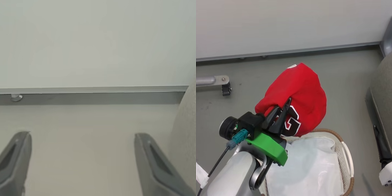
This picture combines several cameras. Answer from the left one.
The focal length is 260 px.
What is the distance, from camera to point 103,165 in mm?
616

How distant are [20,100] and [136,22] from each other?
433 mm

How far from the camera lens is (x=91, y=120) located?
0.746 metres

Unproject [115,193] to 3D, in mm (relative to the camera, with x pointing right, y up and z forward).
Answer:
(40, -208, 557)

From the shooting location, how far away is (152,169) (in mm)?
88

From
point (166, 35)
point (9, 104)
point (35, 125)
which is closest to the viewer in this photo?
point (166, 35)

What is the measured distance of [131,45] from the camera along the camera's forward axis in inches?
26.08

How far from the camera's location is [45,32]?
641 mm

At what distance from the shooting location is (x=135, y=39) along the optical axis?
65.4cm

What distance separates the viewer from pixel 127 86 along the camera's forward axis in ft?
2.427

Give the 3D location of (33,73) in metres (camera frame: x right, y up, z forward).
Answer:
(-0.179, 0.069, 0.715)

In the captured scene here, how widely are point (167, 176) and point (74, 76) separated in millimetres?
644

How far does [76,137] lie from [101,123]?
8.7 centimetres

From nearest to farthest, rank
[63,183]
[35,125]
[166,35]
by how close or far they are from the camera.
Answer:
[63,183], [166,35], [35,125]

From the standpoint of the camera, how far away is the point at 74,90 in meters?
0.748

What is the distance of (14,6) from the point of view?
0.603m

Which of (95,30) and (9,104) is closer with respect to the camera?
(95,30)

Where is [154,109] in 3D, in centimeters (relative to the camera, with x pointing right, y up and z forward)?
(16.4, -3.5, 77.4)

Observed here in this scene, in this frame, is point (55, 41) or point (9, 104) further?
point (9, 104)

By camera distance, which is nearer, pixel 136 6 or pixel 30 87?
pixel 136 6

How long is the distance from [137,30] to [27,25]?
265mm

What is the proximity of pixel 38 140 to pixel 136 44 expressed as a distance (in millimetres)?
352

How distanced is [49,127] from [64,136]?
0.060m
